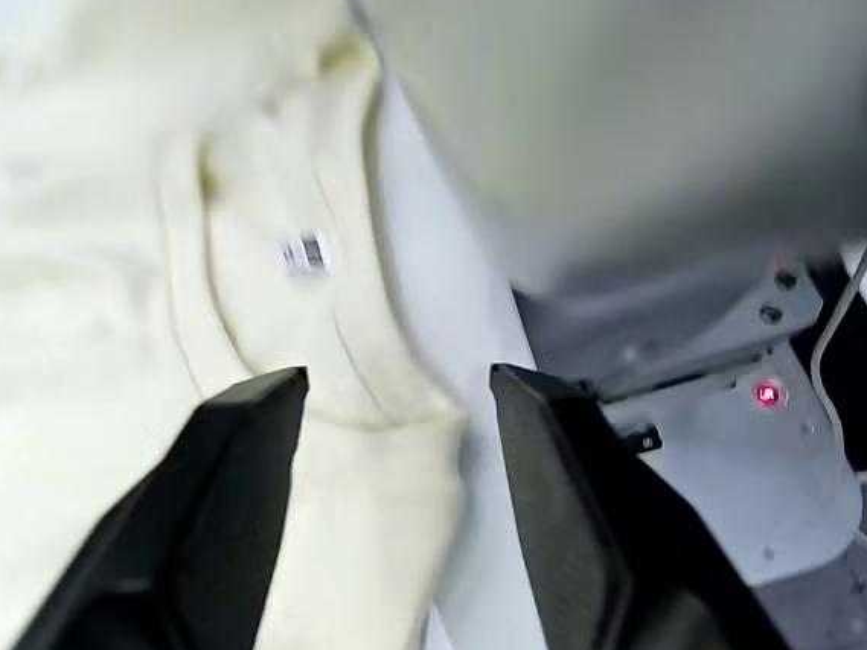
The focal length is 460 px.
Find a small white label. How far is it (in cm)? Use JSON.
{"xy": [305, 254], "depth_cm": 16.1}
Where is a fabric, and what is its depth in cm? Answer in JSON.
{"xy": [221, 171], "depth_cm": 18.0}
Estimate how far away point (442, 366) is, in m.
0.144
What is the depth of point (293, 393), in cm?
9.2
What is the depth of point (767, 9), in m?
0.083
